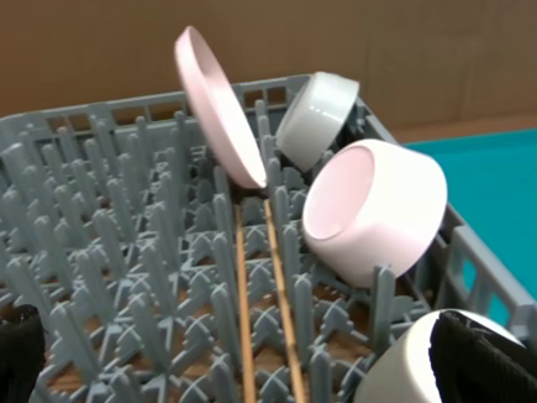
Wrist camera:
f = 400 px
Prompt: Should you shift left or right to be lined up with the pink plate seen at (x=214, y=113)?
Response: Looks like left.

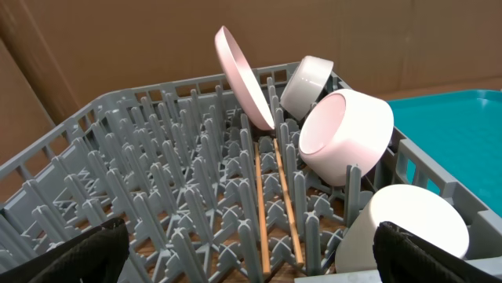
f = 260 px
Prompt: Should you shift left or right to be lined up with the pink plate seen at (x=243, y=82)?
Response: Looks like left.

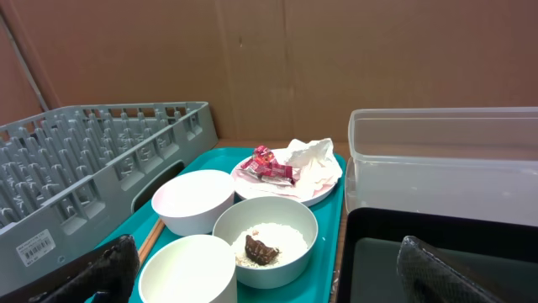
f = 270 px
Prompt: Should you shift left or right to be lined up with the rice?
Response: Looks like right.

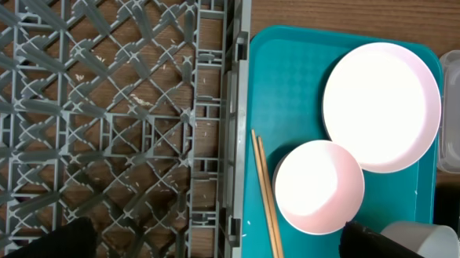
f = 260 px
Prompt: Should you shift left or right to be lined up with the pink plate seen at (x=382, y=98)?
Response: Looks like right.

